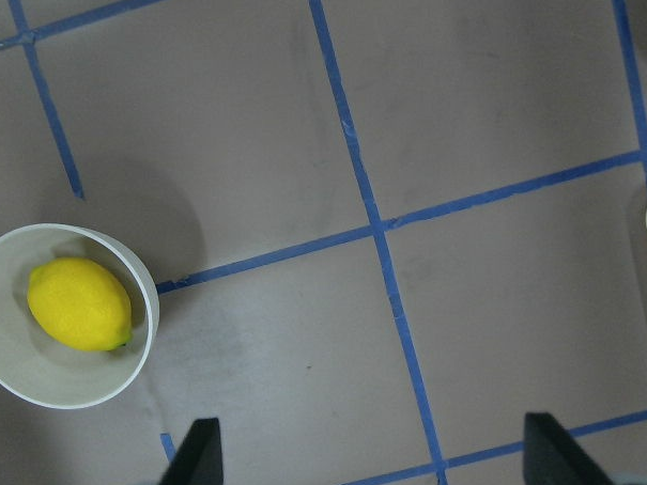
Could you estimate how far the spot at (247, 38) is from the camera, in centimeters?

41

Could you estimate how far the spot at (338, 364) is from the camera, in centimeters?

46

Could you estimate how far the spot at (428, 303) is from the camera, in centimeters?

45

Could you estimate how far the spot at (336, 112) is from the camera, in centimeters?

42

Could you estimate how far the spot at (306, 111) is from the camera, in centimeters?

42

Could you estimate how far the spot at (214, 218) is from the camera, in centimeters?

44

